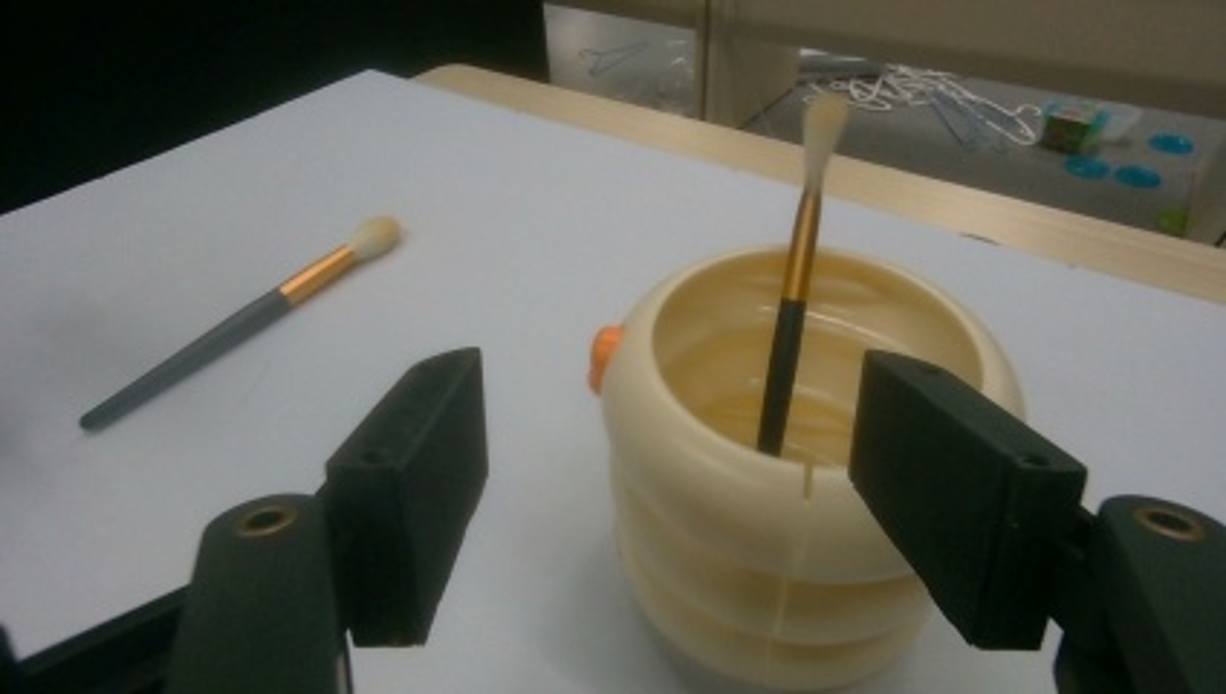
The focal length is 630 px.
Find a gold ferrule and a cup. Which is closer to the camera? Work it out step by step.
Gold ferrule: at (299, 287), depth ≈ 33.6 cm
Cup: at (782, 594), depth ≈ 14.7 cm
Compare the depths: 14.7 < 33.6
Closer: cup
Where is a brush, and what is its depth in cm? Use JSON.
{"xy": [377, 235], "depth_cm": 36.4}
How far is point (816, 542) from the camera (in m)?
0.130
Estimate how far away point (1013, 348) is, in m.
0.293
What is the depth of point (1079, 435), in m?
0.256
